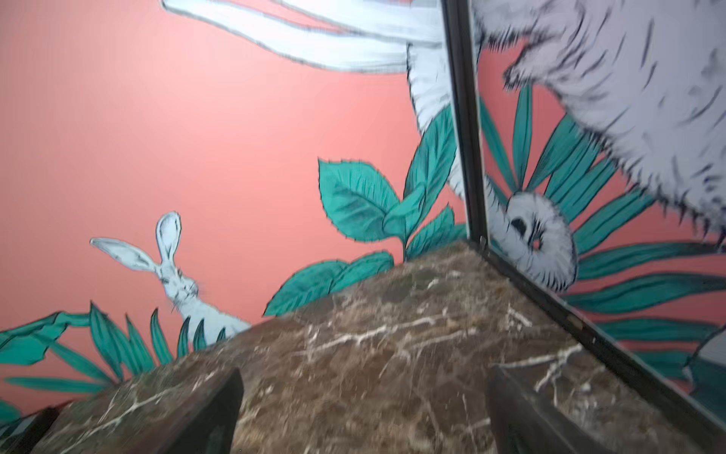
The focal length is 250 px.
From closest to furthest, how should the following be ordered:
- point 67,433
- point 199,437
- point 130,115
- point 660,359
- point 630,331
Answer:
1. point 199,437
2. point 660,359
3. point 630,331
4. point 130,115
5. point 67,433

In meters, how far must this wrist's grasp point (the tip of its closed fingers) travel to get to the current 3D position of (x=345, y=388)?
0.320

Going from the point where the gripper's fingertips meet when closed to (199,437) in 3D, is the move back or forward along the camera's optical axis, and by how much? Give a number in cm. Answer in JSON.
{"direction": "back", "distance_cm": 1.7}

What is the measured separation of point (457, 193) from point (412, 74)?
256mm

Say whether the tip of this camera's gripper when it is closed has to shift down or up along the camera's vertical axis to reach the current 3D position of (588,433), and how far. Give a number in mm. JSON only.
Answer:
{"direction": "down", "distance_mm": 142}

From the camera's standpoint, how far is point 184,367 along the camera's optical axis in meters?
0.495

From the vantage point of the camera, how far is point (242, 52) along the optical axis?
40.9 centimetres

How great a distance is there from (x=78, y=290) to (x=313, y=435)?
558mm

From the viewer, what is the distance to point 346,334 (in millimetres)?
449

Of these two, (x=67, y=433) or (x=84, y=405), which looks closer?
(x=67, y=433)

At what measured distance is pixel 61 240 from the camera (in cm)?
47.2

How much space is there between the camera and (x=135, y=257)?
51.1 centimetres

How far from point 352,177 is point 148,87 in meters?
0.362

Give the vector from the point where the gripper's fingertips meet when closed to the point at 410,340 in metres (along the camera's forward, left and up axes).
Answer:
(0.309, -0.081, -0.108)

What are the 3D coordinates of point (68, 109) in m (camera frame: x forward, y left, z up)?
(0.400, 0.458, 0.182)

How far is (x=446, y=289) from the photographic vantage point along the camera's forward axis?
467 mm

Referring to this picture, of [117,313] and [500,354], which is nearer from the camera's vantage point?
[500,354]

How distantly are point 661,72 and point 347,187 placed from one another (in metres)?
0.427

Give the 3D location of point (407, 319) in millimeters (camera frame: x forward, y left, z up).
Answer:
(438, -84, -138)

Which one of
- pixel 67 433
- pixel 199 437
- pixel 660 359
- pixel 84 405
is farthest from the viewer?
pixel 84 405

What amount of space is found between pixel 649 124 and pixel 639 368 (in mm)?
277

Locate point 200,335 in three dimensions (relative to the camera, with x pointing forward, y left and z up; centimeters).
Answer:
(61.0, 38.0, -22.9)

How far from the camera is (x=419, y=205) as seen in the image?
1.893ft

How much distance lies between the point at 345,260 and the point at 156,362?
1.678 feet

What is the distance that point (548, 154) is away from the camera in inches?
14.50

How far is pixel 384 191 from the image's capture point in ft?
1.800

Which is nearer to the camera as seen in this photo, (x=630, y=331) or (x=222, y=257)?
(x=630, y=331)
